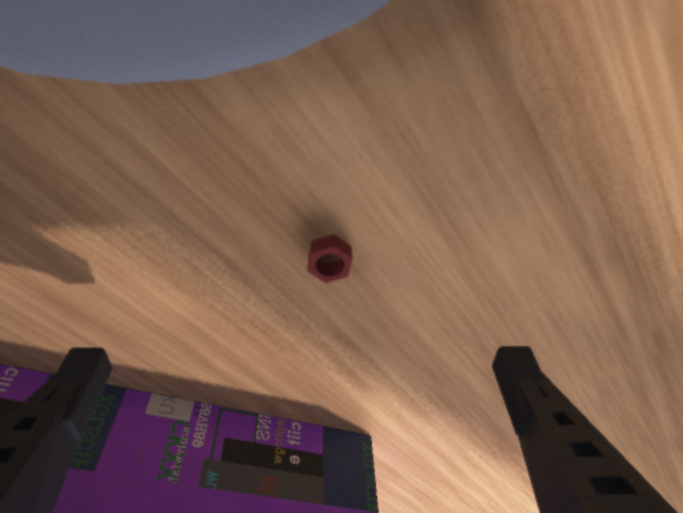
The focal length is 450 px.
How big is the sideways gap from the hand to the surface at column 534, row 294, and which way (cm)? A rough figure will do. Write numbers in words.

six centimetres to the right

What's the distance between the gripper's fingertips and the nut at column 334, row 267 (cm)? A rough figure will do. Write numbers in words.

two centimetres

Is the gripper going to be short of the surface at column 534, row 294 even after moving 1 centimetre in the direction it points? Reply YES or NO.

YES

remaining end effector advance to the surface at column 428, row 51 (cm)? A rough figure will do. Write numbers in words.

two centimetres

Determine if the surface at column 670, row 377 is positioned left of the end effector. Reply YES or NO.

NO

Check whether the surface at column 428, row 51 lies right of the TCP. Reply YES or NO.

YES

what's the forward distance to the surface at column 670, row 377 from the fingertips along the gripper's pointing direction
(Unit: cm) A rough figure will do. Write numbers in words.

two centimetres

